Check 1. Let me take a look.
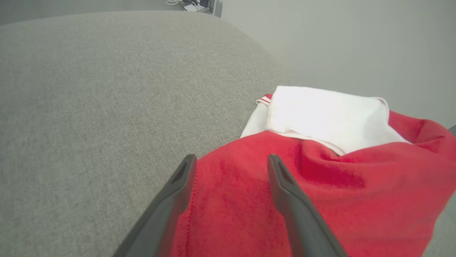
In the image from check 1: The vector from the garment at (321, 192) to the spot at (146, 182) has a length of 12.0 centimetres.
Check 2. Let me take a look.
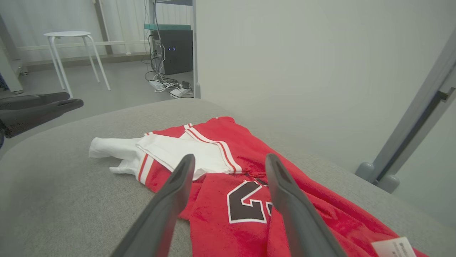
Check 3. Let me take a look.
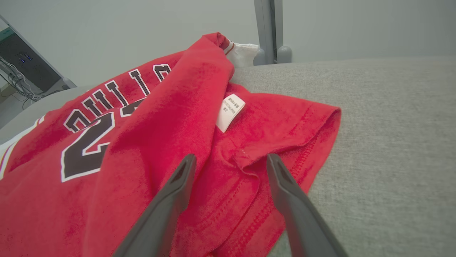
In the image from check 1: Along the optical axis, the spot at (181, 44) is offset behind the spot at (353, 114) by 12.0 centimetres.
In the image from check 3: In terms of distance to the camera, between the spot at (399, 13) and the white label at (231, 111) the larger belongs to the spot at (399, 13).
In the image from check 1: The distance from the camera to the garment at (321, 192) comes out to 10.9 centimetres.
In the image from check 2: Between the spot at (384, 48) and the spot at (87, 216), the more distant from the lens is the spot at (384, 48).
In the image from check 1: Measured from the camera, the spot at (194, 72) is 22.4 centimetres away.
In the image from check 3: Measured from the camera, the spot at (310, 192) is 10.2 centimetres away.
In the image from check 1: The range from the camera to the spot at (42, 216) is 10.9 centimetres.
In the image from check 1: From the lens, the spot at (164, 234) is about 6.2 centimetres away.
